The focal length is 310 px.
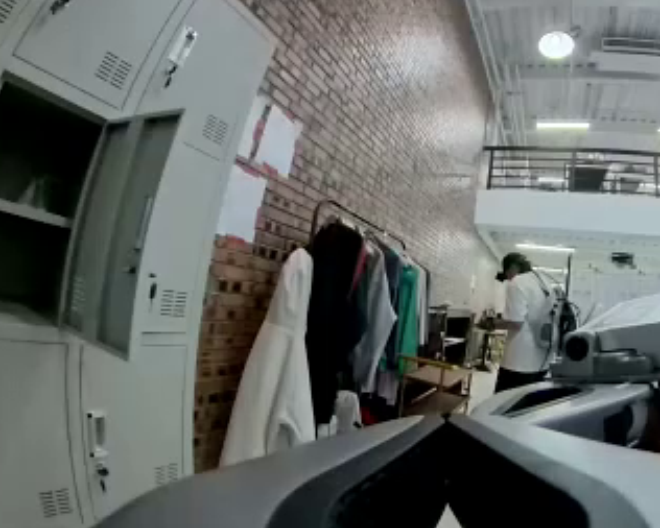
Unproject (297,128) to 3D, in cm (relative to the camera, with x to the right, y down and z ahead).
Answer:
(-19.3, -70.7, 164.7)

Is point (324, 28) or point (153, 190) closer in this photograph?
point (153, 190)

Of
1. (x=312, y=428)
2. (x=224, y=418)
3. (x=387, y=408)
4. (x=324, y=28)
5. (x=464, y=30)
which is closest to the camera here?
(x=312, y=428)

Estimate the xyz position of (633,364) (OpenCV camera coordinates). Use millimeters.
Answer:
(167, 60, 119)

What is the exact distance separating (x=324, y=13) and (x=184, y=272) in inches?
66.57

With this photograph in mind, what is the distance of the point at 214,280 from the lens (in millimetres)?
1388

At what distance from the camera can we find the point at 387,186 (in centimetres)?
243.2

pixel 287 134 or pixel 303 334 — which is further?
pixel 287 134

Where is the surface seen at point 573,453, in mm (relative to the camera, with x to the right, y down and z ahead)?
(60, 51, 57)

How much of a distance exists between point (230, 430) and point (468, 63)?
4918 mm

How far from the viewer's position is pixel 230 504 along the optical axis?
0.201 ft

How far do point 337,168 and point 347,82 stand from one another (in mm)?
568

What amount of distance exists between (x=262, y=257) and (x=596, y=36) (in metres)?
5.492

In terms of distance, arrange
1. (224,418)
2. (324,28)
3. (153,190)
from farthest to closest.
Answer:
(324,28)
(224,418)
(153,190)

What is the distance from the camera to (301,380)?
1.255 m

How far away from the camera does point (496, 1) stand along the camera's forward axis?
11.095ft

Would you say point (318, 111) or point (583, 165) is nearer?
point (318, 111)

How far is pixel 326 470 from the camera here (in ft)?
0.240

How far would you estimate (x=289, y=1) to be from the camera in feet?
4.653

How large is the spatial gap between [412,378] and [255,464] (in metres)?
2.141

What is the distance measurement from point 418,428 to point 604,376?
14.1cm

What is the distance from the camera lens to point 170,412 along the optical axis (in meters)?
0.781

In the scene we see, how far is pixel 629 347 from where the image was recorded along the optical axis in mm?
129
